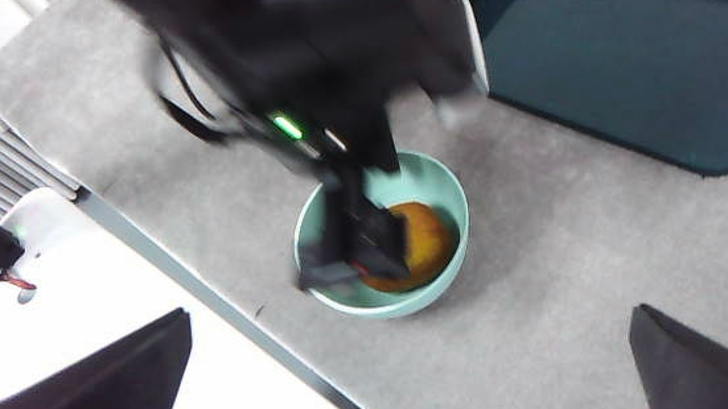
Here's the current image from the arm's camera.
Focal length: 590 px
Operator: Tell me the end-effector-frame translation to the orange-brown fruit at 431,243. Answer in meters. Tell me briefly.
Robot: Go 0.013 m right, 0.107 m down and 0.244 m forward.
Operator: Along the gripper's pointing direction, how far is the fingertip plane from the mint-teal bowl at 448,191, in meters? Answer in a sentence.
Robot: The mint-teal bowl at 448,191 lies ahead of the gripper tips, along the gripper axis, by 0.270 m.
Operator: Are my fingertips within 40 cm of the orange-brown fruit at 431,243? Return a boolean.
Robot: true
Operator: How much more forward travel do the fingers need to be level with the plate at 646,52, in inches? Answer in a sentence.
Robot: Projected onto the approach axis, the distance from the fingertips to the plate at 646,52 comes to 14.4 in.
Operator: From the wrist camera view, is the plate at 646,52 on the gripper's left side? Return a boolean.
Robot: false
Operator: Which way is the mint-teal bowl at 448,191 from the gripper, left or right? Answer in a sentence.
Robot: Measured against the claw, the mint-teal bowl at 448,191 lies right.
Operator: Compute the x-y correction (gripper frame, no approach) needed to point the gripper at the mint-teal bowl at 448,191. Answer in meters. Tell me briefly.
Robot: It's 0.025 m right and 0.081 m down.
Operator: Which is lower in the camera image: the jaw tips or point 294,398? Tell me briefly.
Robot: In the camera image, point 294,398 appears lower than the jaw tips.
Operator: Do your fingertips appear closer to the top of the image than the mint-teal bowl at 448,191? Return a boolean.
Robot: False.
